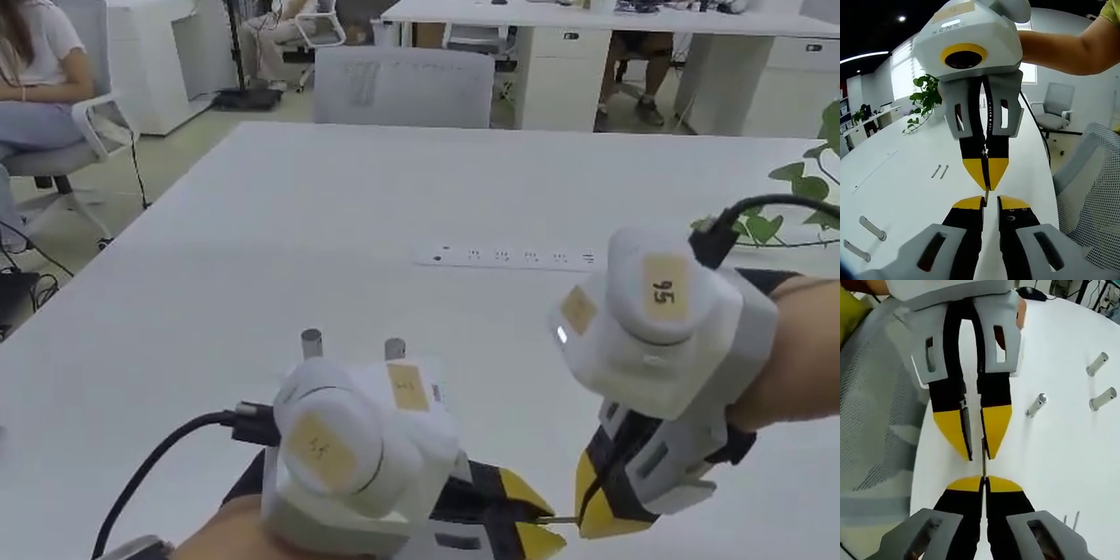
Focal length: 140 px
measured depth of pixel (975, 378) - 249 millimeters
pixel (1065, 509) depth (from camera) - 177 millimeters
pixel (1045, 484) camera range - 193 millimeters
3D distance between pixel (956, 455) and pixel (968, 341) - 230 millimeters
